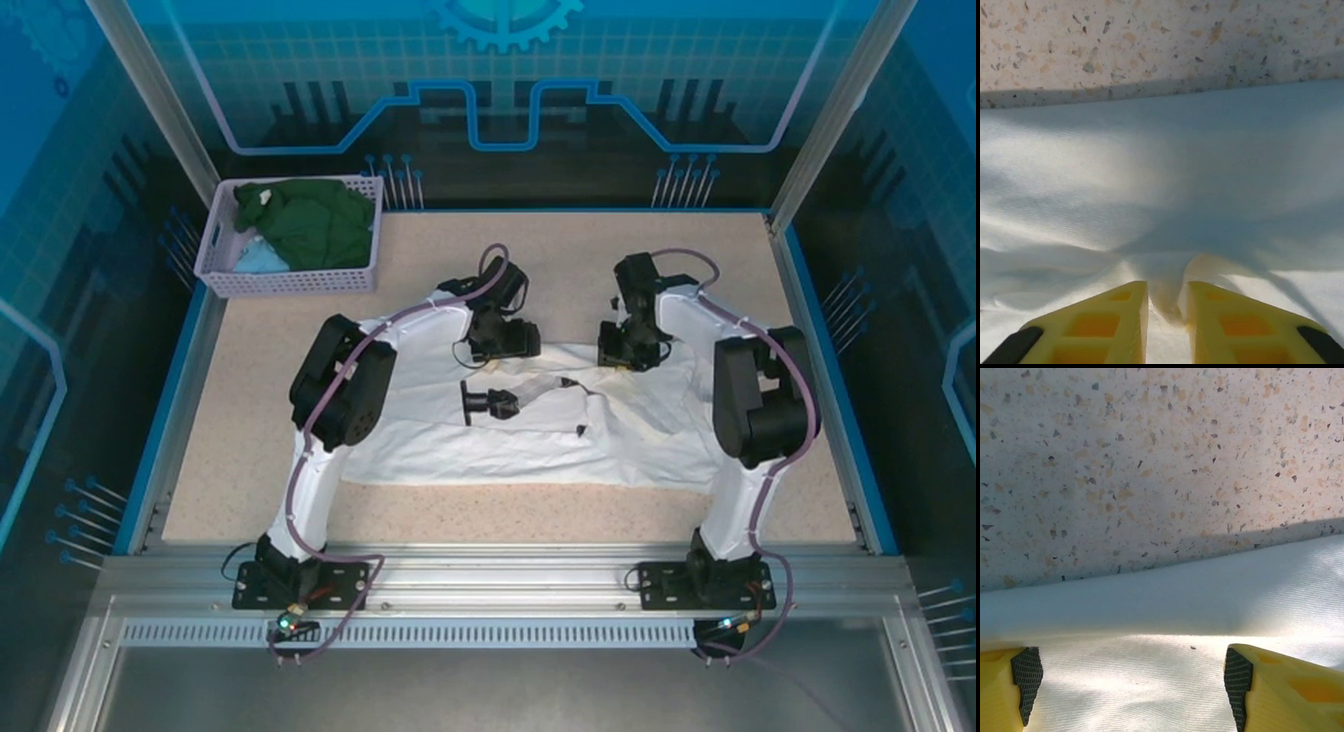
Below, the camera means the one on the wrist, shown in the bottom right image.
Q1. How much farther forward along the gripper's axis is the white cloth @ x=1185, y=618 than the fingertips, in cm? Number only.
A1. 1.0

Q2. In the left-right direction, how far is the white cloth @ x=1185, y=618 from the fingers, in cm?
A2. right: 1.9

